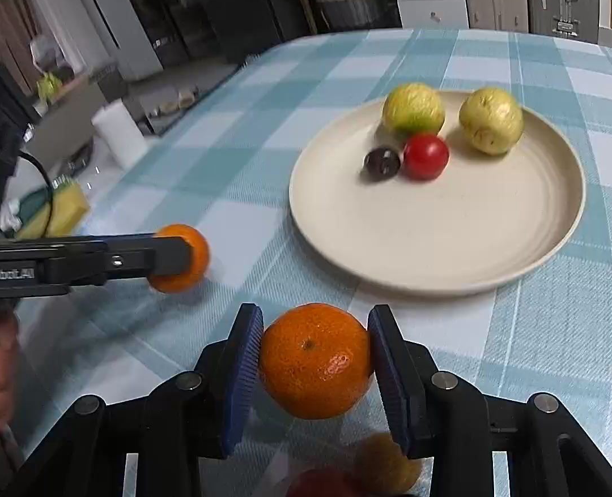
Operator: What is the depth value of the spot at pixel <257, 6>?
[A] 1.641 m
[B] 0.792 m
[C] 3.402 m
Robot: A
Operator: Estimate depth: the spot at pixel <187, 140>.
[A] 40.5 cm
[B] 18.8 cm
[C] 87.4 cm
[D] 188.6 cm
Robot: A
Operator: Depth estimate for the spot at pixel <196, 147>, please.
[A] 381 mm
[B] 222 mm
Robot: A
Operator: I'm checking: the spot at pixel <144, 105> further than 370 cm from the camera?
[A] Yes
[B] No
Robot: B
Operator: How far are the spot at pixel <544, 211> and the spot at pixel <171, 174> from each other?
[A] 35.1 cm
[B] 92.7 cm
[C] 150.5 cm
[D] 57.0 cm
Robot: A
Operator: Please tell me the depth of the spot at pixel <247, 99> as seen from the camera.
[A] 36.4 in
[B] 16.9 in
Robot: B
